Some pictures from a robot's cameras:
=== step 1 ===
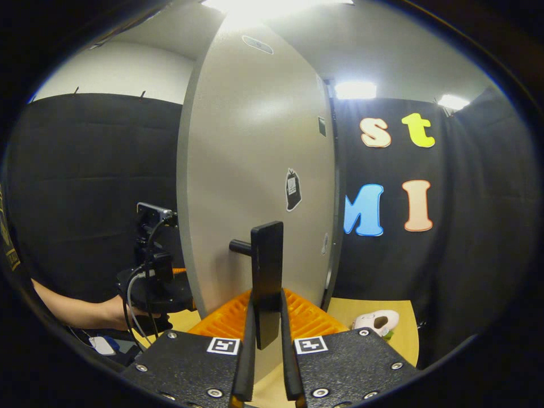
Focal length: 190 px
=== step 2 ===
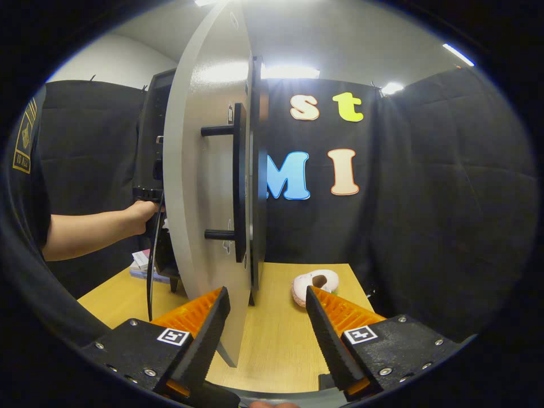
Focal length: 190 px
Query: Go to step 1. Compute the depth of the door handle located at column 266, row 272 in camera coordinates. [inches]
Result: 4.4 in.
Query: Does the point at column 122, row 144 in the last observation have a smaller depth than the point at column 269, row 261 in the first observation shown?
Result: No.
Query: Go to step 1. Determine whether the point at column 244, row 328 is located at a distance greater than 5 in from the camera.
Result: No.
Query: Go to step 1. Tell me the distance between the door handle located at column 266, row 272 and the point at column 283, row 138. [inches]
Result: 6.2 in.
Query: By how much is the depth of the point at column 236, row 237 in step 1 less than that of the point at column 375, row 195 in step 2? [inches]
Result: 31.1 in.
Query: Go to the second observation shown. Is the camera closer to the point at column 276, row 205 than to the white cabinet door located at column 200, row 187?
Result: No.
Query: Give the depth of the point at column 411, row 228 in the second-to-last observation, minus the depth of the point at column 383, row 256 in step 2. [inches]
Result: -4.9 in.
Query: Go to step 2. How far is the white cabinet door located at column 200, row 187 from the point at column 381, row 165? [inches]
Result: 43.1 in.
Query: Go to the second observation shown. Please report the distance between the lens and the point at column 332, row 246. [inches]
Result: 37.4 in.
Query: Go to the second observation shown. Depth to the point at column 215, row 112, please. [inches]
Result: 5.9 in.
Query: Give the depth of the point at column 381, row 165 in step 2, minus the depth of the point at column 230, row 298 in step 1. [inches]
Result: 31.7 in.
